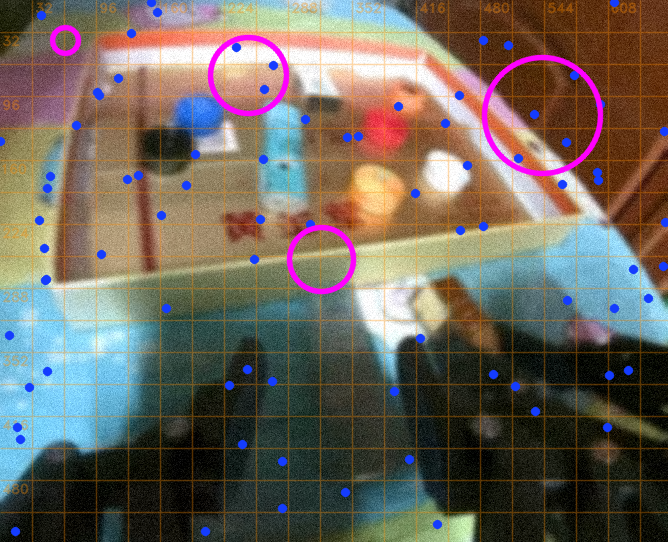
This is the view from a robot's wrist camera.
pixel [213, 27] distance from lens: 35.0 centimeters
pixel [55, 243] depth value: 12.6 centimeters
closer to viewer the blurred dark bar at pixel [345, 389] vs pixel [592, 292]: the blurred dark bar at pixel [345, 389]
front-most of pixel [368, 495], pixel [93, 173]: pixel [368, 495]
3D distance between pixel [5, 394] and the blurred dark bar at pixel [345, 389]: 13.3 centimeters
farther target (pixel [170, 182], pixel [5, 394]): pixel [170, 182]
